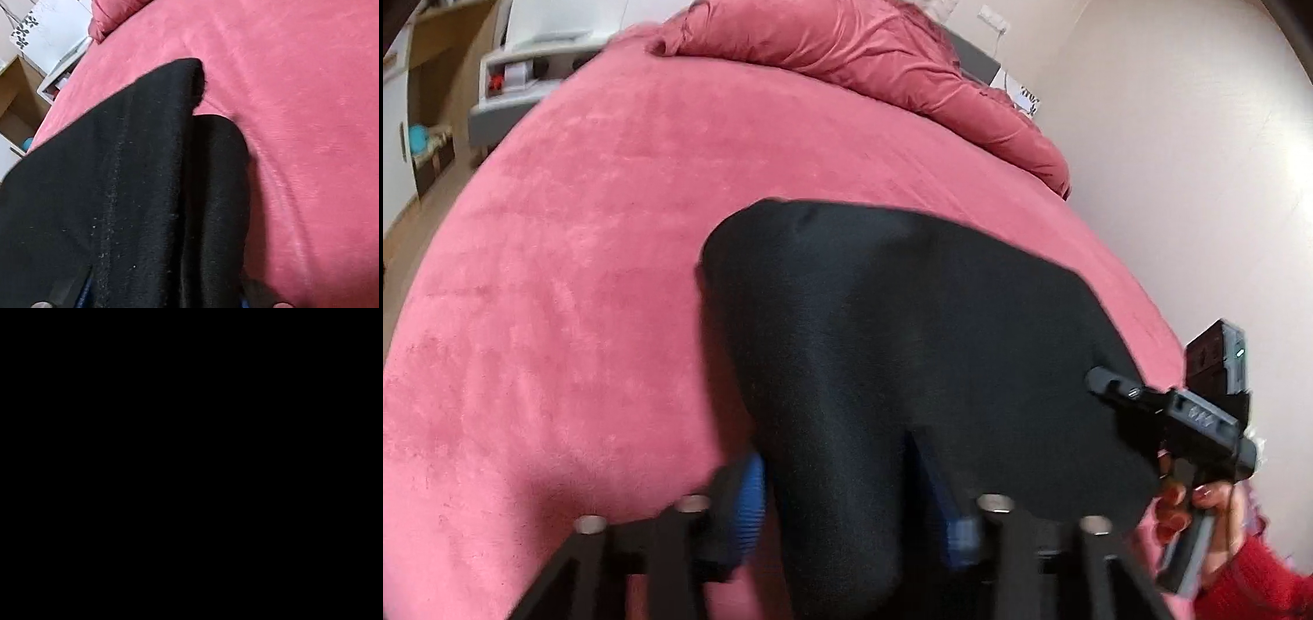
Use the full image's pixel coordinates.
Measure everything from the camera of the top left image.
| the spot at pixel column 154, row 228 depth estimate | 9.9 centimetres |
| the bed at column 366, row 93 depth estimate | 13.3 centimetres |
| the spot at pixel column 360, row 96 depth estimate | 13.4 centimetres |
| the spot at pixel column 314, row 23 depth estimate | 20.5 centimetres |
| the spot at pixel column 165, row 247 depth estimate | 9.3 centimetres |
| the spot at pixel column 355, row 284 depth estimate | 8.2 centimetres |
